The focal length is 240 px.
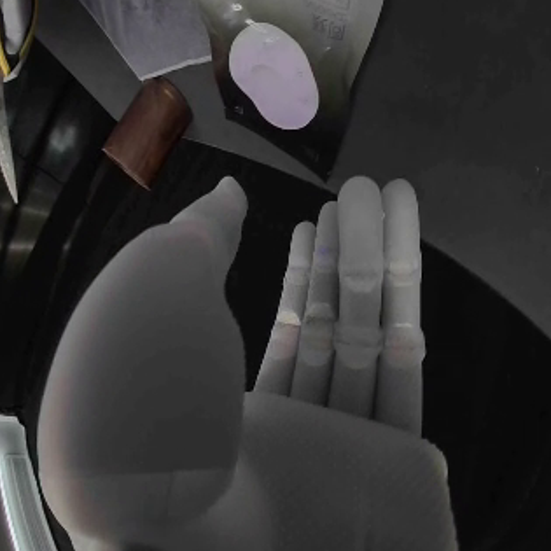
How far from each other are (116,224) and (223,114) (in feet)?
3.191

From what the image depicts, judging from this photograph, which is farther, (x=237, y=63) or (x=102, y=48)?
(x=102, y=48)

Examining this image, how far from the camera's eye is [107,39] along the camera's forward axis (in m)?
0.209

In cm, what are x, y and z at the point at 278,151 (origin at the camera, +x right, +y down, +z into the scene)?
(0.6, -11.9, 26.9)

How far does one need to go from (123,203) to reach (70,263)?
469mm

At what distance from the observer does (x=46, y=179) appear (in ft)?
2.351

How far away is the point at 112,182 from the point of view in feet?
3.271

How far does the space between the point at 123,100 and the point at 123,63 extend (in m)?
0.168

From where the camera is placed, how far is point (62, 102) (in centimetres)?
62.8

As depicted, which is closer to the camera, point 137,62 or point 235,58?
point 235,58

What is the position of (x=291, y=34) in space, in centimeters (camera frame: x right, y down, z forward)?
(1.5, -12.9, 12.7)

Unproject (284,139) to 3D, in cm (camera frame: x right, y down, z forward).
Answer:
(1.2, -11.7, 23.9)

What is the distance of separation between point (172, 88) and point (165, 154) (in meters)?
0.075

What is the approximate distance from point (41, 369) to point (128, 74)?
5.007 feet

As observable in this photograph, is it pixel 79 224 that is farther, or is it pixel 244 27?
pixel 79 224

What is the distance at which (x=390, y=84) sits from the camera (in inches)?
4.84

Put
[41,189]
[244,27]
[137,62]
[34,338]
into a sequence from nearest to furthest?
[244,27], [137,62], [41,189], [34,338]

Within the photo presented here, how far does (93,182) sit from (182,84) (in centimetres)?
109.6

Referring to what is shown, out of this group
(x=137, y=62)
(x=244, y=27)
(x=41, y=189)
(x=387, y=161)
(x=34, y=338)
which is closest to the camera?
(x=244, y=27)

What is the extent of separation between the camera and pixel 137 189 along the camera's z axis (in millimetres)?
944

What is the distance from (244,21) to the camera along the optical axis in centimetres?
13.3

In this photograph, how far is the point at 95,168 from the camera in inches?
36.54

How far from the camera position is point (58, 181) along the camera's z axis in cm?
78.1
